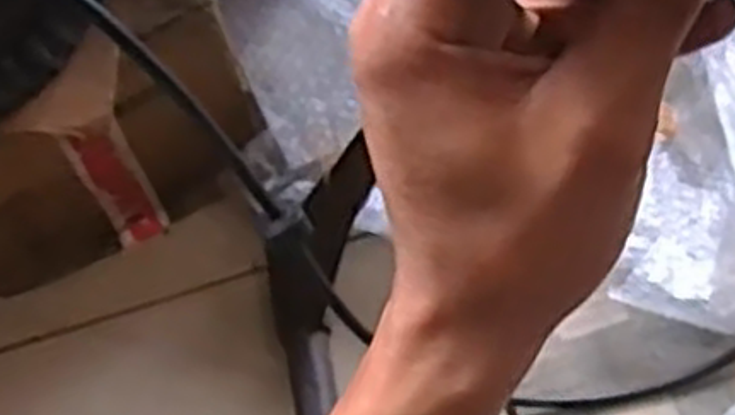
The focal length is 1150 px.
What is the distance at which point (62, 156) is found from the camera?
94.4 cm

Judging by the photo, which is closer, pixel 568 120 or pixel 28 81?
pixel 568 120

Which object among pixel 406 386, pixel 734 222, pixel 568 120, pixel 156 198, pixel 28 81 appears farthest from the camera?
pixel 156 198

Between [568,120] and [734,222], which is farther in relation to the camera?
[734,222]

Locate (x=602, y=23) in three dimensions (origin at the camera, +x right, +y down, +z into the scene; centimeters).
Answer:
(5.4, -4.2, 26.2)

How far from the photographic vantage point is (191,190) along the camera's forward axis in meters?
1.09

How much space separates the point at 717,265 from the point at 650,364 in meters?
0.11

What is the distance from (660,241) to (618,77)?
2.588 feet

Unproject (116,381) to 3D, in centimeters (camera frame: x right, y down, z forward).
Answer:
(-21.2, 14.8, 99.9)

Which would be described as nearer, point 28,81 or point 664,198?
point 28,81

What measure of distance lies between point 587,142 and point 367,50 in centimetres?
5.4

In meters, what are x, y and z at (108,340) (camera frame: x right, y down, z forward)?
(-0.223, 0.116, 1.022)

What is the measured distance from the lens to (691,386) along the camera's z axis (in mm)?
988

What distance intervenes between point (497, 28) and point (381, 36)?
0.114ft

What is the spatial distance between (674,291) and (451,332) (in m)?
0.73

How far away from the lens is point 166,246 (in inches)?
43.07

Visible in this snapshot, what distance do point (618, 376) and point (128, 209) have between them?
468mm

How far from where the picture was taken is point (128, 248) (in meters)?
1.09

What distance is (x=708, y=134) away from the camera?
1112mm

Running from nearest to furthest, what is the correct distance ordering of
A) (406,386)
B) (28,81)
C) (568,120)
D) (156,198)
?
(568,120), (406,386), (28,81), (156,198)

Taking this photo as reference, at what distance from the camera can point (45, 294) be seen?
1.09 meters

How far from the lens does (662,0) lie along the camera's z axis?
26.0 centimetres

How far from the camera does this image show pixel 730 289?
0.97 metres
